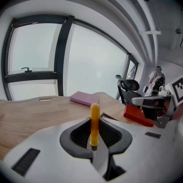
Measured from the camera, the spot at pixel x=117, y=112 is 0.382m away.
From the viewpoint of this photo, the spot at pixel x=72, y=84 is 0.883m away.
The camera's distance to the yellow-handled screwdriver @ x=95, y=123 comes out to 0.097m.
